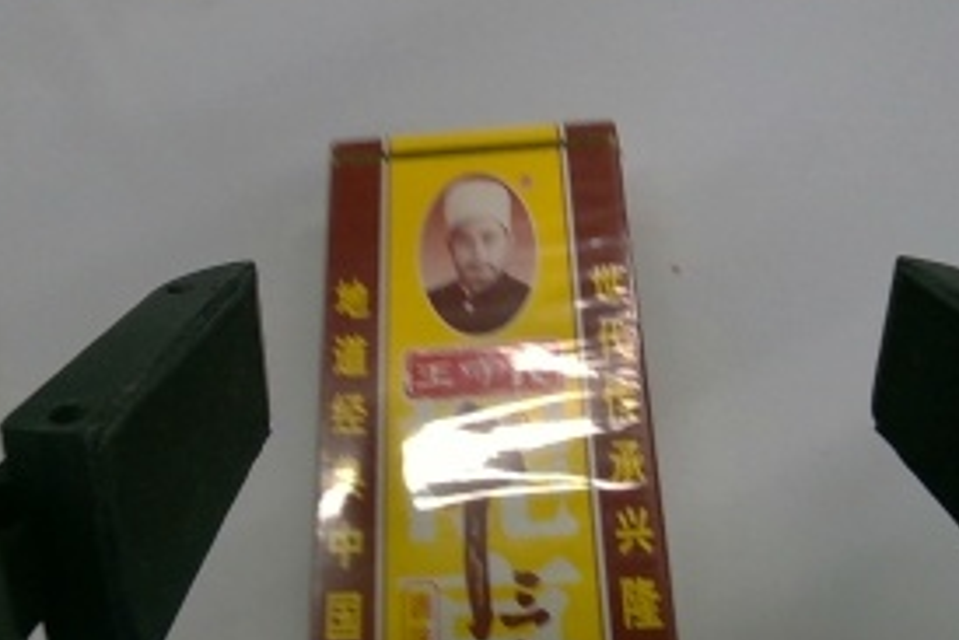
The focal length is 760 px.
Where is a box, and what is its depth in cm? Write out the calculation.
Position in the image: (491, 571)
Edges: (323, 398), (645, 398)
Size in the image = 645 - 323 = 322 px
True size ≈ 5.7 cm
Depth = focal length · true size / size in the image = 760 · 5.7 / 322 = 13.5 cm
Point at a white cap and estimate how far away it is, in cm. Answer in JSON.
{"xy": [477, 197], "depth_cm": 15.0}
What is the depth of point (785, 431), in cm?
15.2
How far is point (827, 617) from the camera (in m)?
0.139
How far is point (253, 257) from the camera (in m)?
0.176
